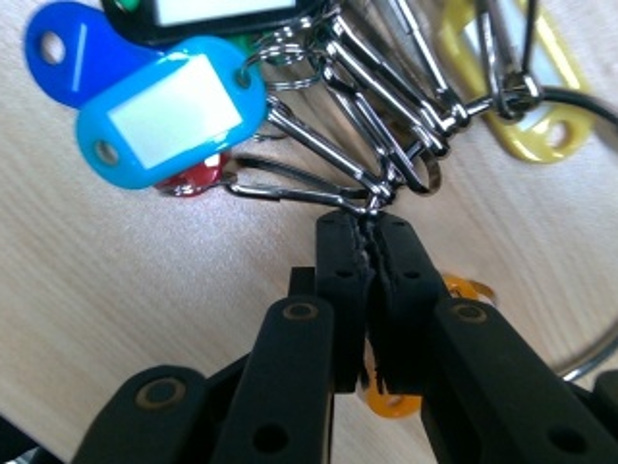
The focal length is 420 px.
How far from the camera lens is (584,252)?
113mm

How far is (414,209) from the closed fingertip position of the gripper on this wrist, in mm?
19

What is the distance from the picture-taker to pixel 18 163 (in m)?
0.106

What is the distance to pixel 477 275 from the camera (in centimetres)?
11.6

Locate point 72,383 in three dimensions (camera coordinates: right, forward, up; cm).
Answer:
(-7.0, 12.7, -4.5)

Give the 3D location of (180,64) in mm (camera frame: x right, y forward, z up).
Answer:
(-26, 86, 34)

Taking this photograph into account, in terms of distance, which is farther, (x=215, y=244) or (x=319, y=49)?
(x=215, y=244)

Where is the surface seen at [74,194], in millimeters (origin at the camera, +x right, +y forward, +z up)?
(-59, 108, 10)

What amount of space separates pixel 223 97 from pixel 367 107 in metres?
0.031

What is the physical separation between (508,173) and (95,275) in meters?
0.113

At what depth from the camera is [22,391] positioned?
0.417ft

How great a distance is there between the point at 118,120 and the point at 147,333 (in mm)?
60

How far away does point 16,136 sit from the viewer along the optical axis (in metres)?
0.104

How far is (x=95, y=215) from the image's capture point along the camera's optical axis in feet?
0.361

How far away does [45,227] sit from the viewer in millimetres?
111

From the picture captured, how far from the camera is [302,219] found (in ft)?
0.362

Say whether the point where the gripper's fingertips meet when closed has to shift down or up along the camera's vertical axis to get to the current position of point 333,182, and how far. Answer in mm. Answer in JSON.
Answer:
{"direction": "up", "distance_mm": 19}

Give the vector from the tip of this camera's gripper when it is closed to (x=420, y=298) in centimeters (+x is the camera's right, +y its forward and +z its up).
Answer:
(0.7, -3.6, -0.6)

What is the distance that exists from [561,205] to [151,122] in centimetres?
10.4

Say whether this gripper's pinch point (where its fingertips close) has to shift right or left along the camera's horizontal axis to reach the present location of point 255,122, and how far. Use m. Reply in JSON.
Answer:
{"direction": "left", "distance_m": 0.024}

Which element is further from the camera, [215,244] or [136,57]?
[215,244]

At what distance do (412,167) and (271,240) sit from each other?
4.1cm

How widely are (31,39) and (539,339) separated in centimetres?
15.3

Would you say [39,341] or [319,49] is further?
[39,341]

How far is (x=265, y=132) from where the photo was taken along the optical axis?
10.2 cm
